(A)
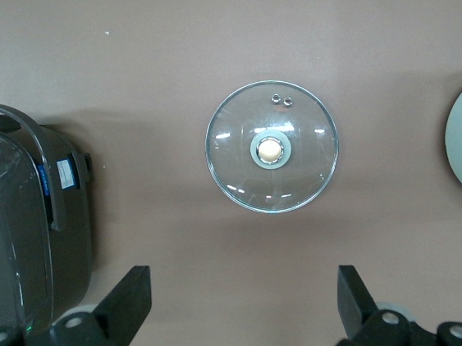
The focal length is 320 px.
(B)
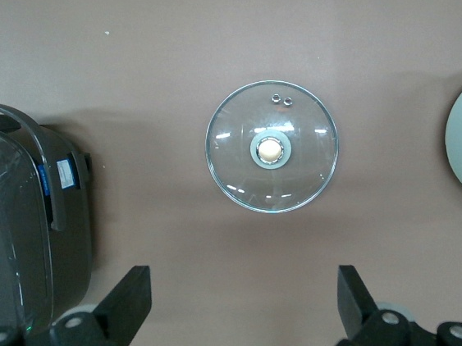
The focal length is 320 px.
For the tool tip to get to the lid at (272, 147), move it 0.8 inches to the right, 1.6 inches up and 14.1 inches forward.
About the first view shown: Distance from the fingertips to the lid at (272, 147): 14.2 inches.
